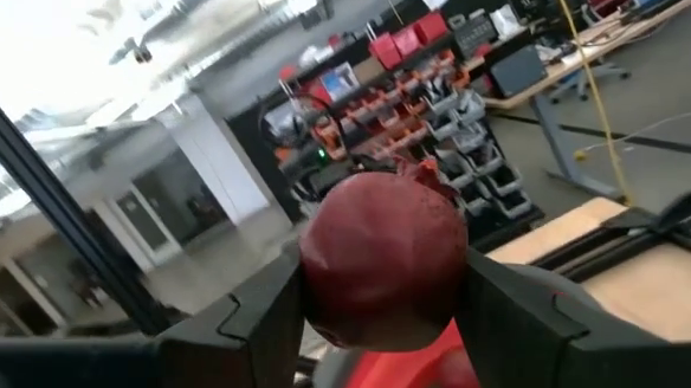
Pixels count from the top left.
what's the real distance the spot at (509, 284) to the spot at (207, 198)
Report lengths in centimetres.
497.1 cm
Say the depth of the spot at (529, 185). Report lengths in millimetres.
2802 mm
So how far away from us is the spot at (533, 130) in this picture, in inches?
145.9 in
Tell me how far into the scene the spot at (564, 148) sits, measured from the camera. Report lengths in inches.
94.8 in
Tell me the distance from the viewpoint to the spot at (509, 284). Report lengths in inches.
3.1 in
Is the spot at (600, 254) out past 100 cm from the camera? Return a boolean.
false
